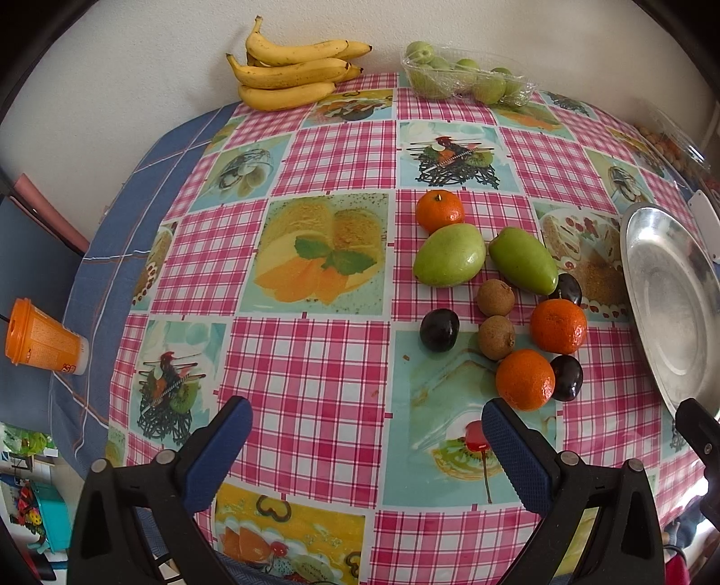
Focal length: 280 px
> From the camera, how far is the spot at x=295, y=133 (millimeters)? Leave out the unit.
284
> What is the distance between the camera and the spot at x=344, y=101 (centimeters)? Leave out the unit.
30.8
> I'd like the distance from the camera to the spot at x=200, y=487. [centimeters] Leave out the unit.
6.0
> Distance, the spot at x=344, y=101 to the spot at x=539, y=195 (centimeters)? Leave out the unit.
29.3
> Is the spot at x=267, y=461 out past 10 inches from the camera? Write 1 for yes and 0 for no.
0
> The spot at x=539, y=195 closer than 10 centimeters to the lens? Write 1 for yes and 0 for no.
0
